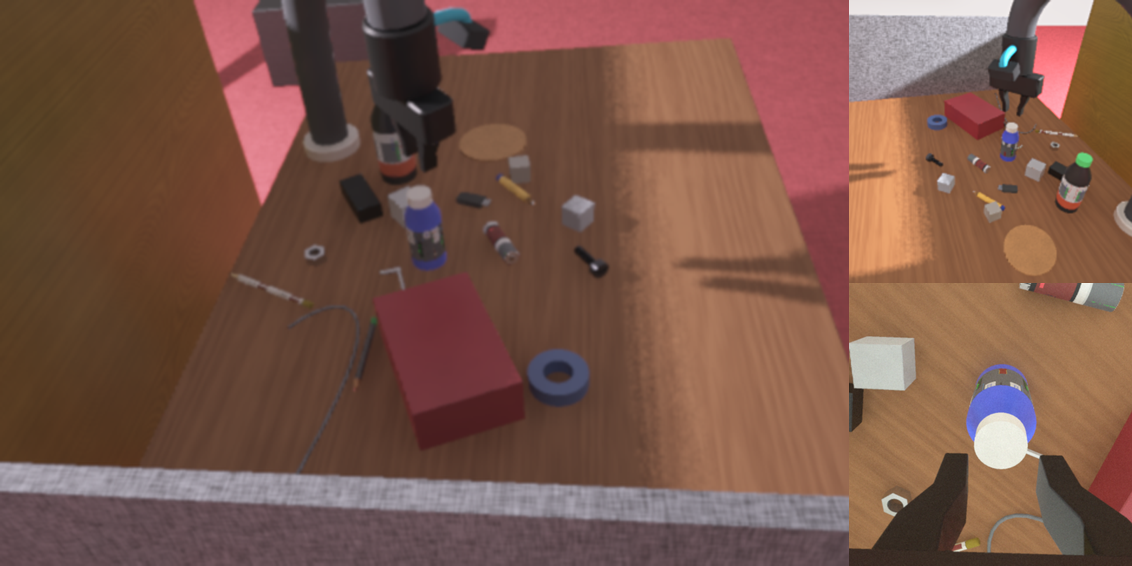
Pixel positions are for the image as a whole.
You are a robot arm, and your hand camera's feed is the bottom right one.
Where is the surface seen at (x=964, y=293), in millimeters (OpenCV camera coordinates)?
(-20, -102, 251)

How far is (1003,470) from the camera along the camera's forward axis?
311 mm

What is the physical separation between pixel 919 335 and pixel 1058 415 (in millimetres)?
136

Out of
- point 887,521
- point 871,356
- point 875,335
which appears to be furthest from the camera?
point 887,521

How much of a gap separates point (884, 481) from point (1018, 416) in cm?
18.9

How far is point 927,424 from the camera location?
0.295m

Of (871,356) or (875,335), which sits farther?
(875,335)

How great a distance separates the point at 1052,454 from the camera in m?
0.303

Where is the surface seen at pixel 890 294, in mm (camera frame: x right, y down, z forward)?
(-79, -103, 252)

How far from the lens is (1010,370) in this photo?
254 mm

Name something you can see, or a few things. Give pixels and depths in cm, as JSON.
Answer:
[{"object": "block", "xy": [883, 363], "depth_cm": 23.7}, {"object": "nut", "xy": [897, 495], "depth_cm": 31.2}, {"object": "bottle", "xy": [1001, 416], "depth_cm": 18.2}, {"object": "battery", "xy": [1081, 293], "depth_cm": 23.0}]

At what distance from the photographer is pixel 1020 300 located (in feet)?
0.826

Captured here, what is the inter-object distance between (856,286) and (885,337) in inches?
1.70

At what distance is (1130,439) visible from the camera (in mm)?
271

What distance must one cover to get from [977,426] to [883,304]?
0.138 m

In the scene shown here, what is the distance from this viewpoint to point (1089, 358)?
267mm

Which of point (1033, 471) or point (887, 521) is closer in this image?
point (1033, 471)

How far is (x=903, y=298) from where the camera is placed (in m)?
0.253
